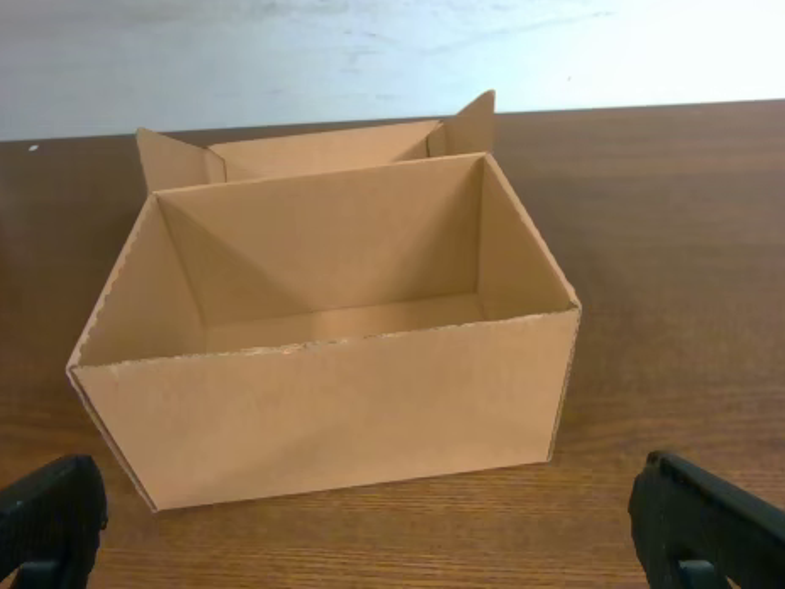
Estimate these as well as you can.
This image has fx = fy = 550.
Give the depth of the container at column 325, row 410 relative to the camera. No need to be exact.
23 cm
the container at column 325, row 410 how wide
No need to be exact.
19 cm
